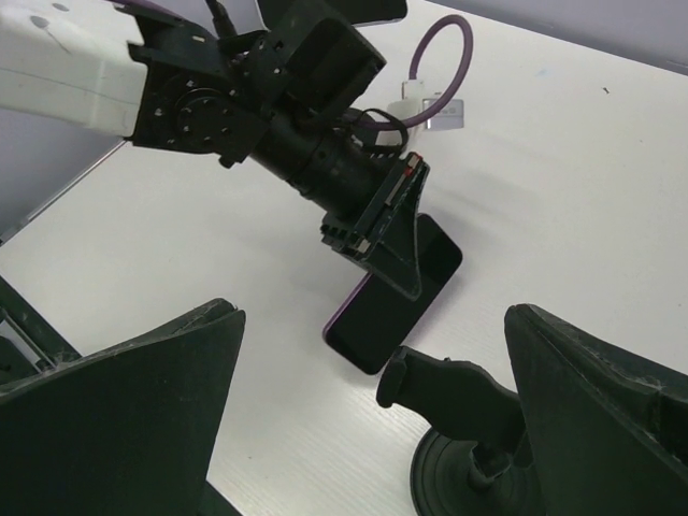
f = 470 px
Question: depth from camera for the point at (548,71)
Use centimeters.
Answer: 60.0

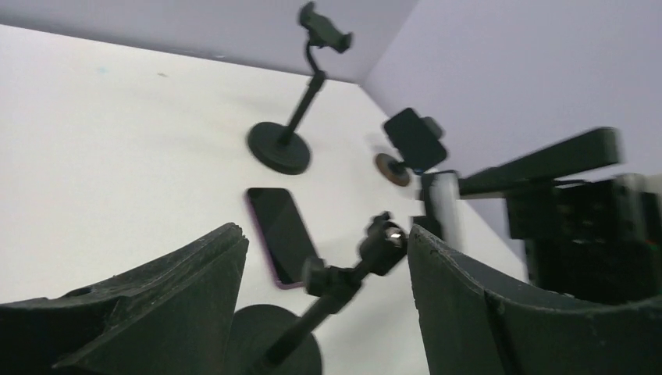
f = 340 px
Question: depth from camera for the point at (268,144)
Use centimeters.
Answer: 53.2

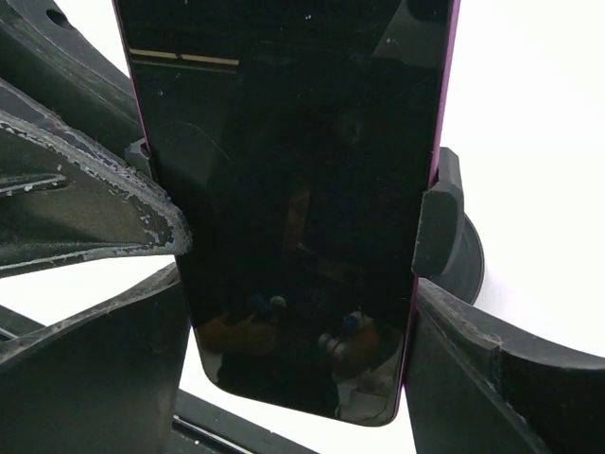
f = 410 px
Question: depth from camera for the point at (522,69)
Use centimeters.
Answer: 29.7

